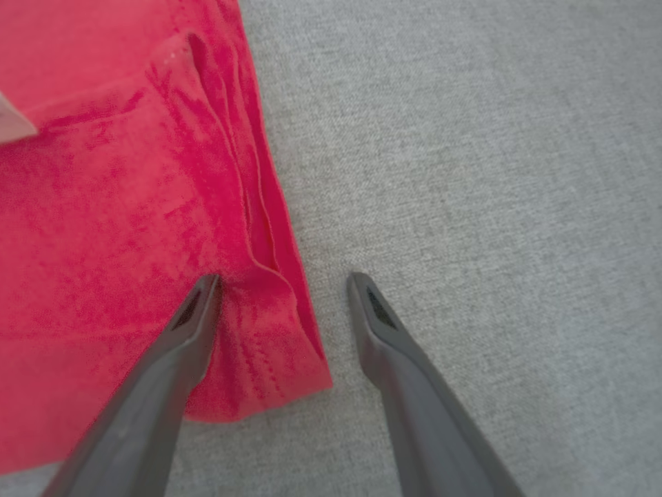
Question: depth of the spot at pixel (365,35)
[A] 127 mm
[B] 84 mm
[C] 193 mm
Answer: A

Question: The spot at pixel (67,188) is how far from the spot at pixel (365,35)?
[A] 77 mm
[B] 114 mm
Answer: B

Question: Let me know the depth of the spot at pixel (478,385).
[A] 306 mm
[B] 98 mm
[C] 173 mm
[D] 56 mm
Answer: B

